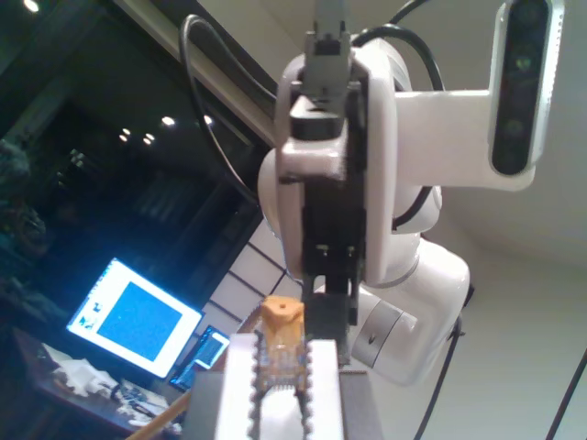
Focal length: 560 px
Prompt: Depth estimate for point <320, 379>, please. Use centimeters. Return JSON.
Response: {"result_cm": 11.7}

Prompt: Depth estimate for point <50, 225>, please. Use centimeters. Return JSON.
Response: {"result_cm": 234.6}

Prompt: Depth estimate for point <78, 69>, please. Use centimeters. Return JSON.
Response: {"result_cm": 235.5}

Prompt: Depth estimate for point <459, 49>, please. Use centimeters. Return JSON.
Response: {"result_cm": 202.2}

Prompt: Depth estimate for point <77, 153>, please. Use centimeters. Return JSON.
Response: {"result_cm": 238.9}

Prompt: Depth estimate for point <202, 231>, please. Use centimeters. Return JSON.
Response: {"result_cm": 265.6}

